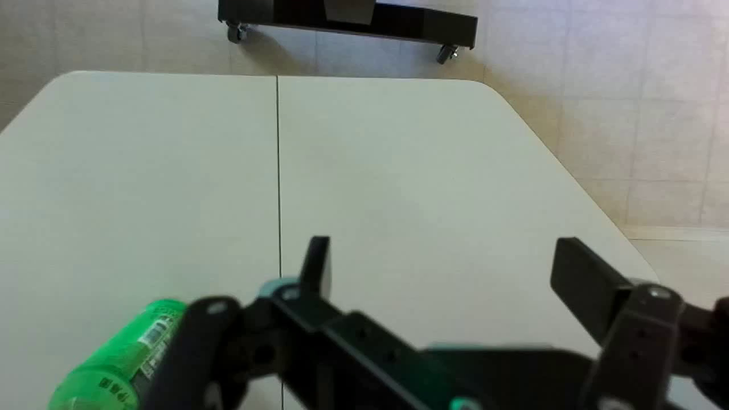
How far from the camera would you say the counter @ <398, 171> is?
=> 46.1 cm
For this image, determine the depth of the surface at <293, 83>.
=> 44.0 cm
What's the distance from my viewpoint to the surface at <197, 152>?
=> 44.7 cm
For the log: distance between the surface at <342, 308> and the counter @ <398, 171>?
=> 17.2 cm
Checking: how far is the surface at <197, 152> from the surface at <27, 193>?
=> 18.6 cm
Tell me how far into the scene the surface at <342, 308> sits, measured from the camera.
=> 48.4 cm
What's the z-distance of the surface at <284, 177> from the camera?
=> 45.7 cm
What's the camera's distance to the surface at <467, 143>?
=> 45.9 cm
